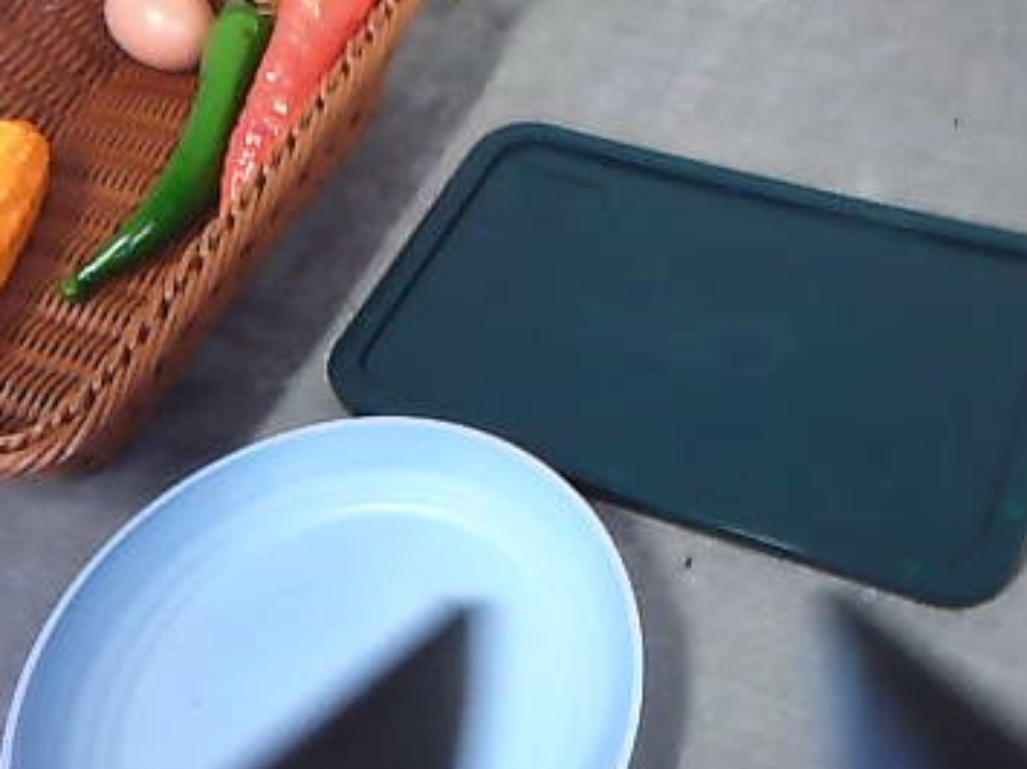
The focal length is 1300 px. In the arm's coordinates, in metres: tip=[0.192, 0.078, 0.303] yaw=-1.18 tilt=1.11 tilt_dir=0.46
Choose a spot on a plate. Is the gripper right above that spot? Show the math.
Plate: at (322, 692)
Spot straight below the gripper: below the image
Gap right in the image ≈ -0.146 m
Gap up in the image ≈ 0.138 m
Image right, in the arm's axes = (cos(yaw), sin(yaw)) = (cos(-1.18), sin(-1.18)) = (0.381, -0.925)
Image up, in the arm's axes = (-sin(yaw), cos(yaw)) = (0.925, 0.381)
Move = gap right × image right + gap up × image up = -0.146 × (0.381, -0.925) + 0.138 × (0.925, 0.381) = (0.072, 0.188) m
Target = tip + move = (0.192, 0.078) + (0.072, 0.188) = (0.264, 0.266) m
Distance to move = √(0.072² + 0.188²) = 0.201 m
Lined up (within 0.02 m)? 0.201 ≥ 0.02, so no
